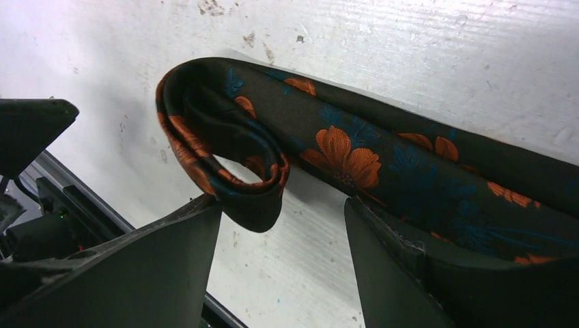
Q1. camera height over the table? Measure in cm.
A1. 13.6 cm

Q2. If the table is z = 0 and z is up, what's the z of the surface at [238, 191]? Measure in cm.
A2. 5.1 cm

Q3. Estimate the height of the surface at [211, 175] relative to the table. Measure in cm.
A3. 5.4 cm

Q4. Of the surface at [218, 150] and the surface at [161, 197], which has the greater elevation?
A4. The surface at [218, 150]

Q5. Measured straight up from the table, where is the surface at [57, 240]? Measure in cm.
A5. 3.6 cm

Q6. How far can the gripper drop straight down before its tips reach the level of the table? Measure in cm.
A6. 2.5 cm

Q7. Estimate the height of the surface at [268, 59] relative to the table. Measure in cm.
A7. 0.0 cm

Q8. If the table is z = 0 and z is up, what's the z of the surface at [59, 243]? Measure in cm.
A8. 3.4 cm

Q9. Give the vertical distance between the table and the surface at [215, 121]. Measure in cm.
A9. 2.3 cm

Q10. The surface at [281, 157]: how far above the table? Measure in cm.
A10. 1.7 cm

